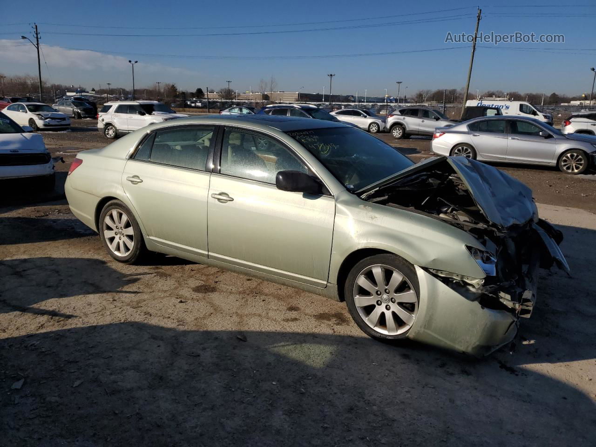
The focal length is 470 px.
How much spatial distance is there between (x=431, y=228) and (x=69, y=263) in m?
4.07

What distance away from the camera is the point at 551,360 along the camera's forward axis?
3.47 meters

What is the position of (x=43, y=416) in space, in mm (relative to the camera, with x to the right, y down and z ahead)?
(-1508, 1141, 2770)

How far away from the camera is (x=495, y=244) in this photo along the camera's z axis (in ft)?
11.6

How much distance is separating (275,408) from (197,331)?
3.93 feet

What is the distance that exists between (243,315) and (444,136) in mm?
12094

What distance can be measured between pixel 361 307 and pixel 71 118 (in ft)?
139

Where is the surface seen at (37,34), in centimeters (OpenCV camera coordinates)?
(-2835, -2051, 5088)

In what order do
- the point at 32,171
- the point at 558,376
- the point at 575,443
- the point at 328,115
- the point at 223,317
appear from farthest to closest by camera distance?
the point at 328,115 > the point at 32,171 > the point at 223,317 > the point at 558,376 > the point at 575,443

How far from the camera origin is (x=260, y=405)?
9.54ft

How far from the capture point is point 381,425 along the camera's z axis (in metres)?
2.75

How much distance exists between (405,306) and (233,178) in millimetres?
1930

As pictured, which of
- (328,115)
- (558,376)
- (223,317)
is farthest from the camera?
(328,115)

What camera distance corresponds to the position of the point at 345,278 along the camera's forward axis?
3857 mm

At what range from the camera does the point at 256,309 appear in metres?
4.23

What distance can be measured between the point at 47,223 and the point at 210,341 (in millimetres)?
4585

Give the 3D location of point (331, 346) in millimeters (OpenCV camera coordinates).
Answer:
(257, 949, 3621)

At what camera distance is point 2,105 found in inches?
1200

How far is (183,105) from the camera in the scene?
55.1 m

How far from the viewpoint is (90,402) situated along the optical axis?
114 inches

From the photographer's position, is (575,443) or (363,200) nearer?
(575,443)

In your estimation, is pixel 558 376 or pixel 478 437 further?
pixel 558 376

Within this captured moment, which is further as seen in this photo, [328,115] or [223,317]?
[328,115]
